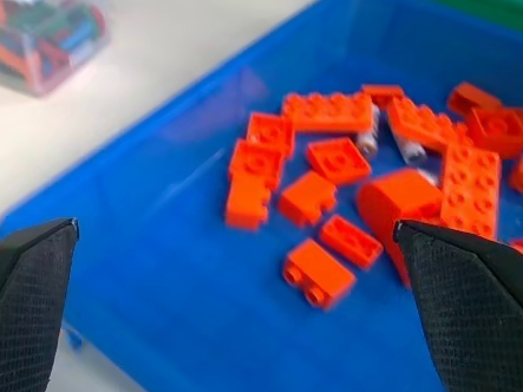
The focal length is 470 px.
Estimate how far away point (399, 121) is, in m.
0.303
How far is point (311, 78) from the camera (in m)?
0.371
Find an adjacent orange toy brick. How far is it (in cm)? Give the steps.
Location: (314, 270)
Endpoints: (291, 251), (341, 298)
Apparent size = sqrt((341 - 291)**2 + (298 - 251)**2) = 69 px
Physical size ~ 3.3 cm
Depth = focal length * physical size / apparent size = 470 * 3.3 / 69 = 22.5 cm
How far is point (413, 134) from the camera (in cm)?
30.2
